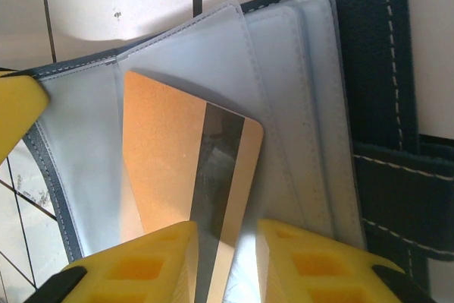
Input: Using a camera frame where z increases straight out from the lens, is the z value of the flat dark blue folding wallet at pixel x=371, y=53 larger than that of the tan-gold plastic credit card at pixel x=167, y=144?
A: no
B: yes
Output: A: no
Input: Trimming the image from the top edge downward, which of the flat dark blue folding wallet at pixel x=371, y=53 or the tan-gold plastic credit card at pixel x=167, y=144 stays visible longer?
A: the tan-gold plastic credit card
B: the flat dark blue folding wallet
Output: A: the tan-gold plastic credit card
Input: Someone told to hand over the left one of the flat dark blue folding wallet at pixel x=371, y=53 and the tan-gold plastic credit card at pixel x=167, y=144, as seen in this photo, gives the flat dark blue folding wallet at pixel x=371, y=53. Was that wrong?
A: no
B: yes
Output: B: yes
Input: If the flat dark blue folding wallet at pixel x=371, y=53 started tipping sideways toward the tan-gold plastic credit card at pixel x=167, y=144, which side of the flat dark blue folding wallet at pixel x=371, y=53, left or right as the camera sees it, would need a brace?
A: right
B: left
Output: B: left
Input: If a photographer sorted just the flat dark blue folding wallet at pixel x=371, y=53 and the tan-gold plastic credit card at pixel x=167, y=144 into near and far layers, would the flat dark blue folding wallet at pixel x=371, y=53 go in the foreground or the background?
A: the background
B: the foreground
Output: B: the foreground
